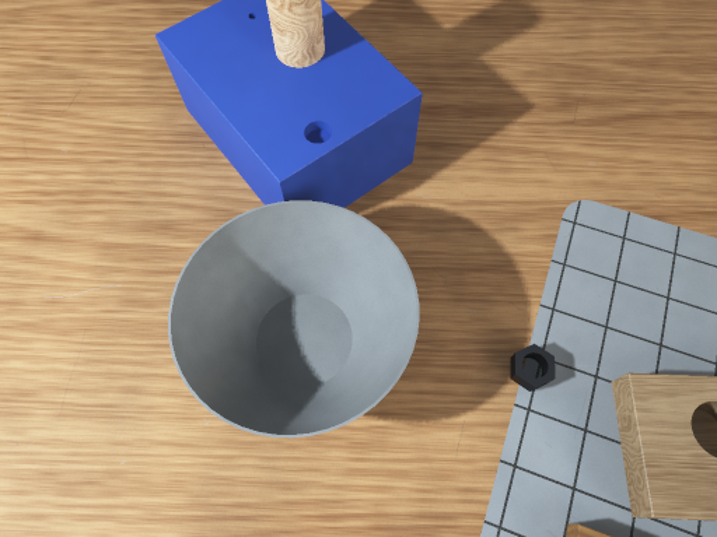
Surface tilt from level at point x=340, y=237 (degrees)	60 deg
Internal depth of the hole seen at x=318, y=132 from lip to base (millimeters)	7 mm
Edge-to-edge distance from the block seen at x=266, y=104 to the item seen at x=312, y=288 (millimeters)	4 mm
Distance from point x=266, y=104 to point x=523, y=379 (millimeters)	186 mm
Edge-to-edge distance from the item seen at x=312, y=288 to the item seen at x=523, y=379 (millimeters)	63 mm
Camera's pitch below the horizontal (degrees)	66 deg
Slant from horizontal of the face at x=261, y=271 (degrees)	55 deg
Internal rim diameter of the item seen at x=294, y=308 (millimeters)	107 mm
